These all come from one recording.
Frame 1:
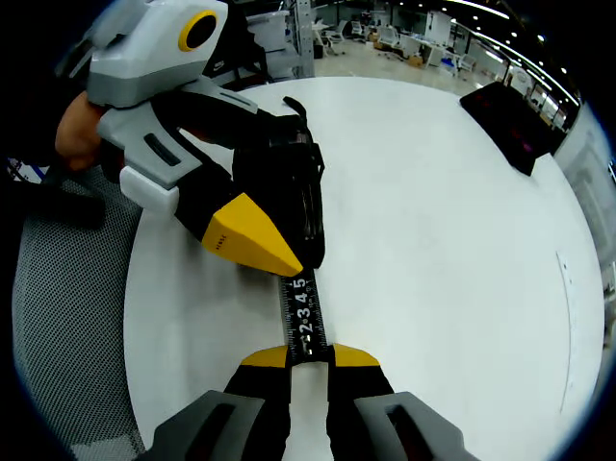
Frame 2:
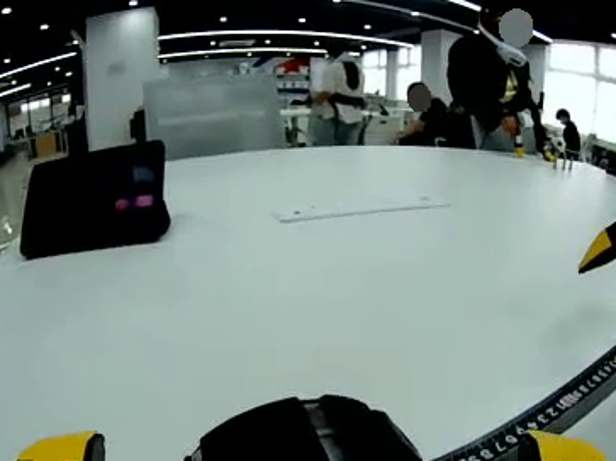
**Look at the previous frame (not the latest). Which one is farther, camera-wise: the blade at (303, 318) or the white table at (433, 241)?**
the white table

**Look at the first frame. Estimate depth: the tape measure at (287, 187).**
10.0 cm

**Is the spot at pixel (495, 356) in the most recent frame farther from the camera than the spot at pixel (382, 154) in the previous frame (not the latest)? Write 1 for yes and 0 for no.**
1

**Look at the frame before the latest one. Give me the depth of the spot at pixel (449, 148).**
20.4 cm

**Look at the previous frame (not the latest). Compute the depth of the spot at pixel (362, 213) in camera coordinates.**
16.7 cm

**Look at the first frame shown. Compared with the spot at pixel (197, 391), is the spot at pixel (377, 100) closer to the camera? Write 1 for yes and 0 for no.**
0

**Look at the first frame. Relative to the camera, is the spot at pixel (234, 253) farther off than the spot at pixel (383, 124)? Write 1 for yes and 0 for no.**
0

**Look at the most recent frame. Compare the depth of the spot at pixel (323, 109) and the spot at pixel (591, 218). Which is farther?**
the spot at pixel (323, 109)

